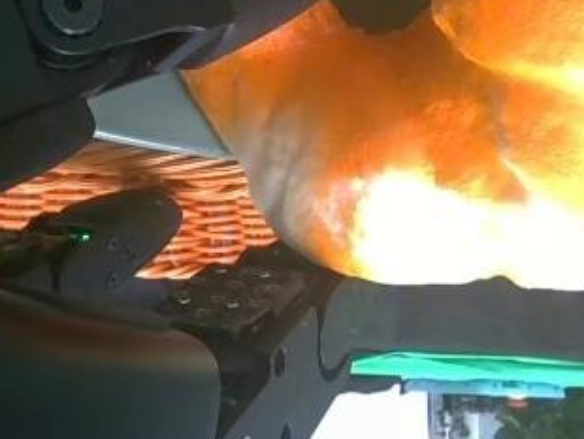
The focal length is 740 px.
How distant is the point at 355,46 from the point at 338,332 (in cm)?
5.0

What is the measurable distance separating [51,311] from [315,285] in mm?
60

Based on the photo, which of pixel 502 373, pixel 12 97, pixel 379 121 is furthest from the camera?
pixel 502 373

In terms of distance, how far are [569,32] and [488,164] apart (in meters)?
0.03

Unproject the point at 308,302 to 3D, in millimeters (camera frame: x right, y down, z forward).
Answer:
(2, 12, 113)

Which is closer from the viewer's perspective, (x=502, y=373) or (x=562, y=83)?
(x=562, y=83)

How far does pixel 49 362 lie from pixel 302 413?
57 mm

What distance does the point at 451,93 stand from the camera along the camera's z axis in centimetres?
11.6

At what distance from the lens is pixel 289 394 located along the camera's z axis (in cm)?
10.6

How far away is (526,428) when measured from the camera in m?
4.16

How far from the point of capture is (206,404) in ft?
0.25

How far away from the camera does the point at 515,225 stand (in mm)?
113

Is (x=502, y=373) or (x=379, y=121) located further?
(x=502, y=373)

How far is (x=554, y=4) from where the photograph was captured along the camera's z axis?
93 mm

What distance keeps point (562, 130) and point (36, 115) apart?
0.07 m

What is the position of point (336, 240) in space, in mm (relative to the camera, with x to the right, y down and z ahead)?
(7, 3, 130)

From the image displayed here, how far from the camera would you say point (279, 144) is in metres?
0.14

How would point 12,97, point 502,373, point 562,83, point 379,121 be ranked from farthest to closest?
point 502,373, point 379,121, point 562,83, point 12,97

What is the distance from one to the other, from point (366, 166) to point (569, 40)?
1.55 inches

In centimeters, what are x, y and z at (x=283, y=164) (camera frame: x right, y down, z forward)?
(-0.2, -1.0, 13.4)

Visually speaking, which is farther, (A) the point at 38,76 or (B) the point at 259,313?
(B) the point at 259,313

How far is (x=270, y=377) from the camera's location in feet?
0.32

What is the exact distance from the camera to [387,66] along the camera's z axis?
0.12m
